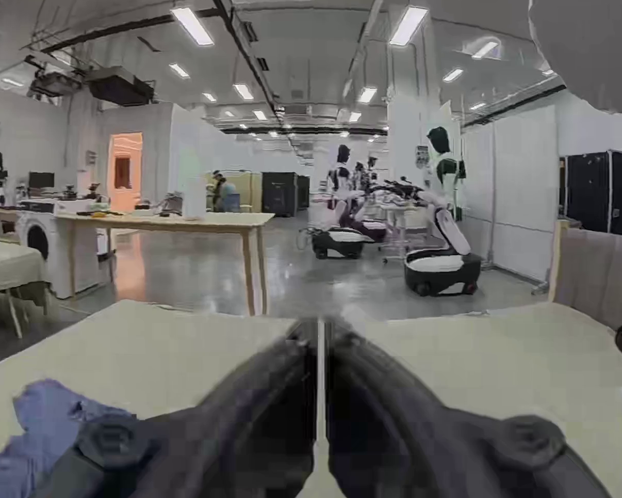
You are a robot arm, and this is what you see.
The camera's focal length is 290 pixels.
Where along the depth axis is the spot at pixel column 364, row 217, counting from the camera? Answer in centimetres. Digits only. 521.8
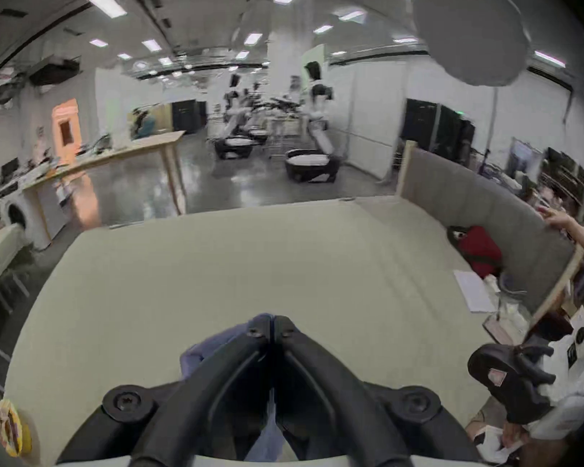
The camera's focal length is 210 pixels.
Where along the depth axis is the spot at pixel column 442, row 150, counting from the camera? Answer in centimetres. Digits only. 333.8
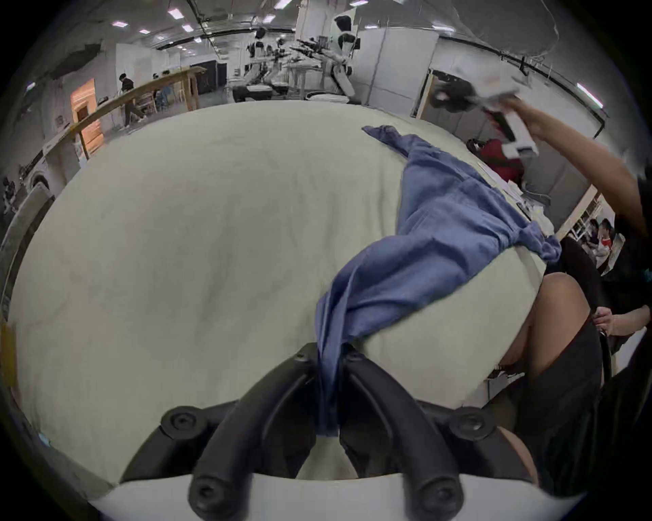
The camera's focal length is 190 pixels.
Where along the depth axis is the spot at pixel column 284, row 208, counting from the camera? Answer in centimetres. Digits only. 19.9
